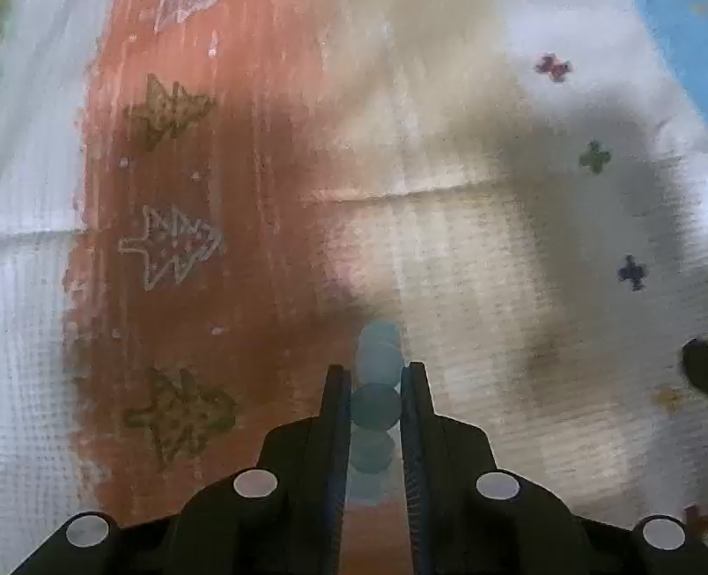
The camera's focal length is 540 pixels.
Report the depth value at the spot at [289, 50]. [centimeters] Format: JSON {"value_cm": 24.0}
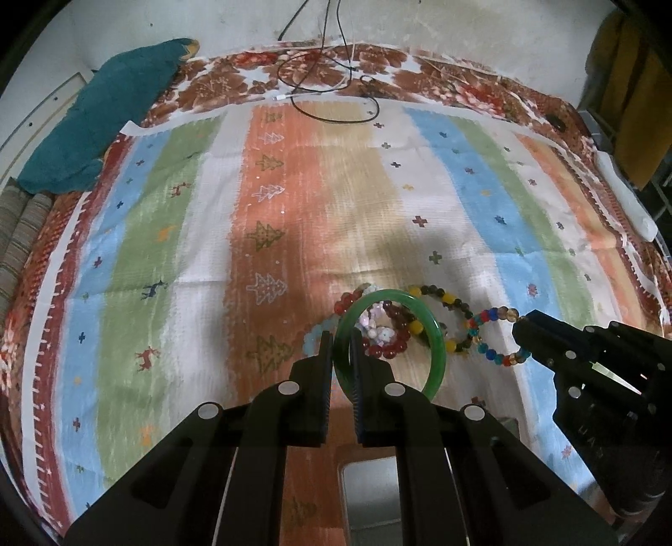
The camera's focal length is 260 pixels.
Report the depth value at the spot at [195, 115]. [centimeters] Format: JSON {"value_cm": 41.8}
